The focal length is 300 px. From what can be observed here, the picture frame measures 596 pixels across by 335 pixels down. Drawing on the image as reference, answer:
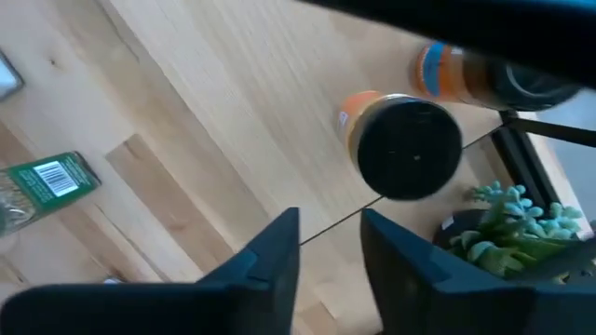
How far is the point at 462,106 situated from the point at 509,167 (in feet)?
0.331

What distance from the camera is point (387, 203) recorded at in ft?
0.969

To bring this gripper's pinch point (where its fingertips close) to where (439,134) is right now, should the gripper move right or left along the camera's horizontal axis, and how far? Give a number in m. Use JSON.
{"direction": "right", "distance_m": 0.044}

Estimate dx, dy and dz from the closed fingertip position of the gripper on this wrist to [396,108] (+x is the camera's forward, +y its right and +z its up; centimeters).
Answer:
(1.0, 2.6, 4.2)

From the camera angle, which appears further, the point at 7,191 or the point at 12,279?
the point at 12,279

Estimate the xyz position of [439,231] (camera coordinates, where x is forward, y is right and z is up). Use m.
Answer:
(0.293, 0.132, -0.061)

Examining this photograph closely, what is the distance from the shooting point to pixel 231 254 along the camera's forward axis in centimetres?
31.8

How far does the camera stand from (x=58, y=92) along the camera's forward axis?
0.903ft

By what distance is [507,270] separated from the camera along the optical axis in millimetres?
200

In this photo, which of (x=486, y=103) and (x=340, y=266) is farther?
(x=340, y=266)

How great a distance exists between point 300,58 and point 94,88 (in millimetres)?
198

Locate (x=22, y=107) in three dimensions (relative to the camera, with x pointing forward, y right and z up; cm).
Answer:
(28.0, -26.4, 5.8)

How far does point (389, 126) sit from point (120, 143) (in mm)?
269

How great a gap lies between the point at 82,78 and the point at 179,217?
0.156 meters

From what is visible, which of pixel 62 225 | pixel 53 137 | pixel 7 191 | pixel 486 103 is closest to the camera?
pixel 486 103

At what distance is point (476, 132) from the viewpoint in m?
0.233

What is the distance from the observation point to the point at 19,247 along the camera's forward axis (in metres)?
0.322

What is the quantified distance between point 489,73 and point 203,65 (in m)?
0.185

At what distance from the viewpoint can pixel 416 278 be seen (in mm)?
64

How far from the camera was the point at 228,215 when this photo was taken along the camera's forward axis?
30.5 cm

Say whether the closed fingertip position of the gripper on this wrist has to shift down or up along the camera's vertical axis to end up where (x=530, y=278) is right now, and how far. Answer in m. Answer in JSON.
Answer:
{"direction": "down", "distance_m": 0.052}

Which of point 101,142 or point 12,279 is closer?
point 101,142

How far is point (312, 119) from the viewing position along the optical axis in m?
0.231

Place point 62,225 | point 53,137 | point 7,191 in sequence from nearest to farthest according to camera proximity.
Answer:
point 7,191
point 53,137
point 62,225

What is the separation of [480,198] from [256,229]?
21.9 centimetres

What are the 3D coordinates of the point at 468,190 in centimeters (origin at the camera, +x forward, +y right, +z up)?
(29.2, 16.1, -2.1)

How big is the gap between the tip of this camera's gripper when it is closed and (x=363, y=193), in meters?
0.142
